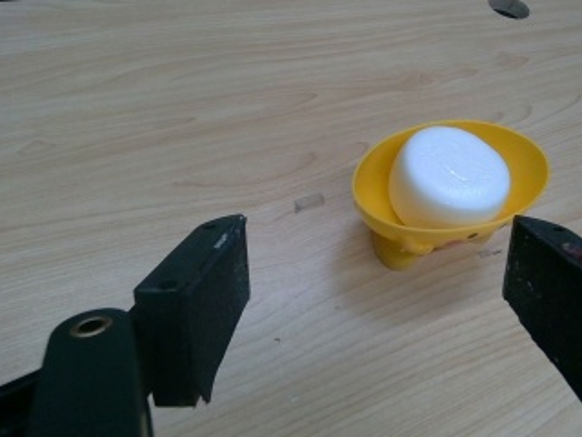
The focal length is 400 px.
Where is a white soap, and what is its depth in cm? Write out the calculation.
Location: (451, 181)
Edge pixels: (391, 176), (508, 176)
Size in pixels = 508 − 391 = 117 px
True size ≈ 6.4 cm
Distance from the camera = focal length × true size ÷ size in pixels = 400 × 6.4 ÷ 117 = 21.9 cm
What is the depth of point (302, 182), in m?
0.273
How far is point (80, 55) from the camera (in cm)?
31.1
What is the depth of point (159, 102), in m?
0.296
